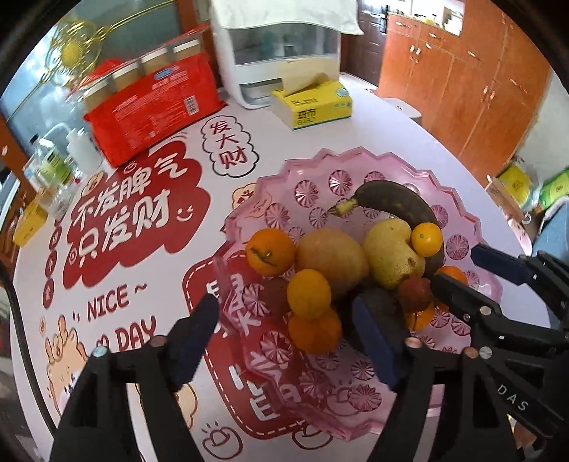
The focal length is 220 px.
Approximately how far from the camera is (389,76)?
4.829 ft

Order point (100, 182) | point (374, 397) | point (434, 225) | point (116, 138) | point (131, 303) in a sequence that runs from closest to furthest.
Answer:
point (374, 397)
point (434, 225)
point (131, 303)
point (116, 138)
point (100, 182)

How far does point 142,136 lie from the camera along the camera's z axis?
0.352 meters

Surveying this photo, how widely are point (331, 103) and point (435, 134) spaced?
1.643 m

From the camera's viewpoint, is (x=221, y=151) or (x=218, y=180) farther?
(x=221, y=151)

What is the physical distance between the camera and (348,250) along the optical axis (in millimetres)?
167

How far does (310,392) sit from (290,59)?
1.562 ft

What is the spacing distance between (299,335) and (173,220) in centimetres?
22.9

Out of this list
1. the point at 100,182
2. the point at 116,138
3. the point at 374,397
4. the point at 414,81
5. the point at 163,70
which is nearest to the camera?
the point at 374,397

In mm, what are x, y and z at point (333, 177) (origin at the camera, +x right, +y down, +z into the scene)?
(55, -59, 237)

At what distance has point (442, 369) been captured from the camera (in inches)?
2.14

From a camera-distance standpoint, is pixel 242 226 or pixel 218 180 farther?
pixel 218 180

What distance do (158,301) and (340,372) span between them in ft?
0.687

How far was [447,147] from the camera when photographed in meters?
1.318

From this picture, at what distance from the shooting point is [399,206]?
0.207 m

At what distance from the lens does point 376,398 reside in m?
0.121

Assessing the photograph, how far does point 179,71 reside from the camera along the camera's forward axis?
311mm

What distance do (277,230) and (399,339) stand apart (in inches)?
5.00

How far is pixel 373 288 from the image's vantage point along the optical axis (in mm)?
170

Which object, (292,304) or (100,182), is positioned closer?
(292,304)

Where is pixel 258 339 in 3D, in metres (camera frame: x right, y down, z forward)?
(-0.019, 0.080, 0.148)

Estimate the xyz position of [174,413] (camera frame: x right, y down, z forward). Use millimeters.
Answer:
(-31, 51, 40)

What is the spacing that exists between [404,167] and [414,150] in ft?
0.577
